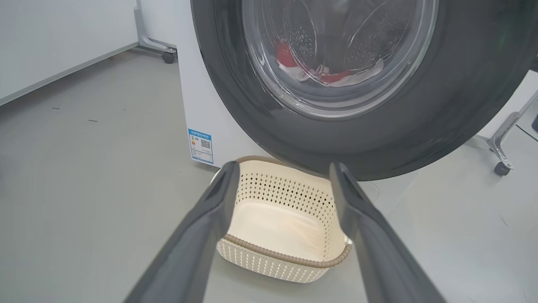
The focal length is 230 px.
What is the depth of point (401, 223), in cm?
69.3
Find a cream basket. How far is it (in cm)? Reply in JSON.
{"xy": [285, 241], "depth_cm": 57.6}
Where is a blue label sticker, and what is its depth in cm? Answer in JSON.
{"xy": [201, 139], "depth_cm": 62.6}
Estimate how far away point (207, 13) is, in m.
0.402
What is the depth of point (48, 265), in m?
0.431
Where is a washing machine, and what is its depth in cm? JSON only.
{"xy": [354, 67], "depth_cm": 48.1}
